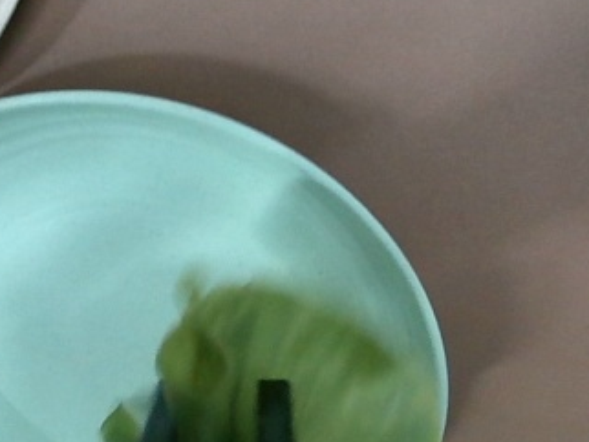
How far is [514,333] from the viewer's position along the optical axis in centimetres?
23.8

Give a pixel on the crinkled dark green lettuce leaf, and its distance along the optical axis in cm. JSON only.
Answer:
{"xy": [295, 382], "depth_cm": 16.4}

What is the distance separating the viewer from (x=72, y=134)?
203 mm

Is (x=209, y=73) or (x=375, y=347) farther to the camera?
(x=209, y=73)

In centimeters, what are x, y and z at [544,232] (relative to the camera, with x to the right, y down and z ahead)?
(7.6, 0.3, 22.0)

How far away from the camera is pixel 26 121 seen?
0.640 feet

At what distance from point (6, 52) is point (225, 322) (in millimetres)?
105

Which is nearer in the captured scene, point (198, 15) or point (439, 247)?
point (198, 15)

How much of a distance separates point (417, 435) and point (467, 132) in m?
0.087

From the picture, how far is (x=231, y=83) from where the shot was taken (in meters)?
0.202

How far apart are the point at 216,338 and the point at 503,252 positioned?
0.104m

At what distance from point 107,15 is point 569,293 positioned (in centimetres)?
16.6

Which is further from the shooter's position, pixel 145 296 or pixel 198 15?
pixel 145 296

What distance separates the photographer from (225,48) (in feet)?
0.646

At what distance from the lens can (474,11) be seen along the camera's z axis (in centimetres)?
18.9

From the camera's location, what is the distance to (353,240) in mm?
206

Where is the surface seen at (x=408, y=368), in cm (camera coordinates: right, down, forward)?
(2.7, 3.5, 17.4)

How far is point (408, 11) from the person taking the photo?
0.624 ft
